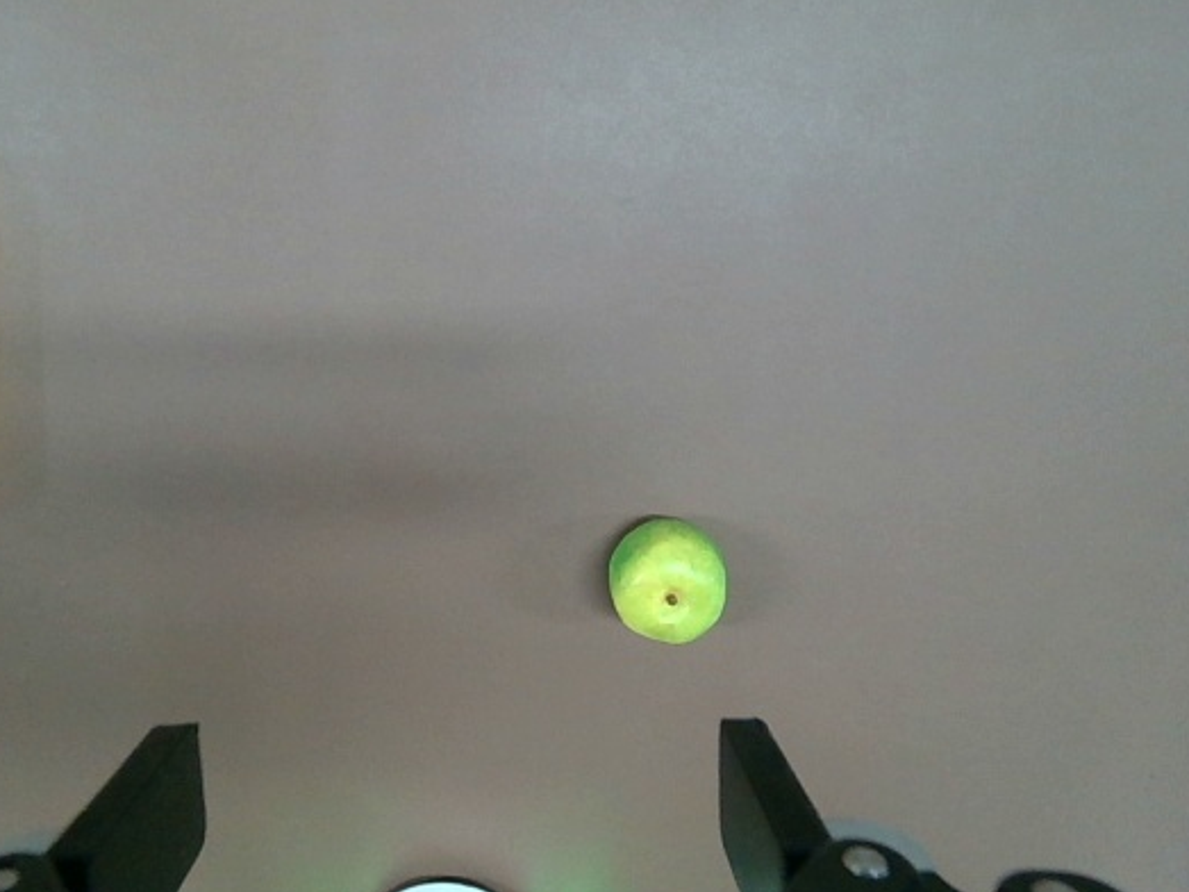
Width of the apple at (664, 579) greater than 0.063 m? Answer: yes
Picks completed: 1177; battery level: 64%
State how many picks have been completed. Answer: 1177 picks have been completed.
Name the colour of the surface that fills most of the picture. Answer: Greyish brown
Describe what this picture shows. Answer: A small, round green fruit sits on a plain greyish-brown surface, with the two dark fingers of a gripper visible at the bottom edge.
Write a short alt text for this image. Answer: A green fruit on a plain surface in front of an open gripper.
